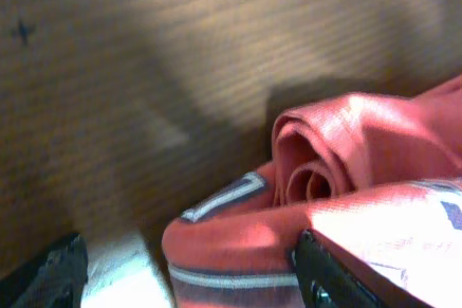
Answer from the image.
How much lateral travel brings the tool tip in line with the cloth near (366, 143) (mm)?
Right 57 mm
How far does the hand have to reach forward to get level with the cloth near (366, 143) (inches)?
1.0 in
